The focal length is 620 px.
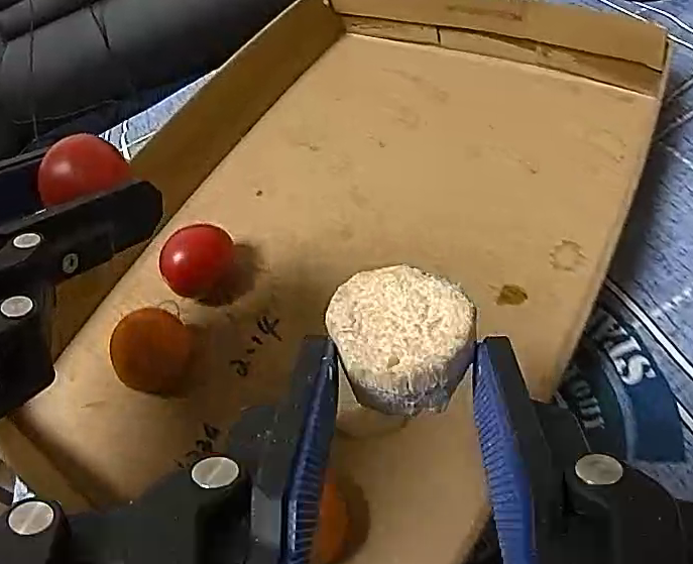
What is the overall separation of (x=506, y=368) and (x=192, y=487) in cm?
5.7

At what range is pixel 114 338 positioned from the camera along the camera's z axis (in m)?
0.232

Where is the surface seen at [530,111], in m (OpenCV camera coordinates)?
(0.089, -0.081, 0.283)

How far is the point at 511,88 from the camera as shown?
0.969ft

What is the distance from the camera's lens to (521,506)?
0.074 metres

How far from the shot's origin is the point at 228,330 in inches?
9.85

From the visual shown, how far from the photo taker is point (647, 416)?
0.190 metres

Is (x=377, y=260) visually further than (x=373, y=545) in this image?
Yes

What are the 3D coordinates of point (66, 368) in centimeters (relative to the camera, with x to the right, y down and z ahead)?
(-12.7, 4.2, 26.1)

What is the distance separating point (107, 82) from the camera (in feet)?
3.665

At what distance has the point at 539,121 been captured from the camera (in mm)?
277

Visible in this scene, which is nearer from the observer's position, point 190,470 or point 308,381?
point 190,470

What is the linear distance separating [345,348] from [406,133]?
0.633 feet

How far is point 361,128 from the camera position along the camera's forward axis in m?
0.302

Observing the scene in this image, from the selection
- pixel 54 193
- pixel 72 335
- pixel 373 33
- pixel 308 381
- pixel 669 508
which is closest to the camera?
pixel 669 508

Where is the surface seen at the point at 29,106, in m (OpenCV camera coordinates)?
(-0.673, -0.342, 1.145)

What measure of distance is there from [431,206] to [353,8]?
15.1 cm

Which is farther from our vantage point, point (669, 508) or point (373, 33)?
point (373, 33)

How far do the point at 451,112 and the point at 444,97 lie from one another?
13 millimetres

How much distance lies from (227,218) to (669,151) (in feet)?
0.677

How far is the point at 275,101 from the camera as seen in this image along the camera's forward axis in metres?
0.333

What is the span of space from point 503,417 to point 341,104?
25.3 centimetres

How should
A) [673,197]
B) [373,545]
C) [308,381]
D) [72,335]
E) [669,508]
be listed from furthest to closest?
1. [72,335]
2. [673,197]
3. [373,545]
4. [308,381]
5. [669,508]
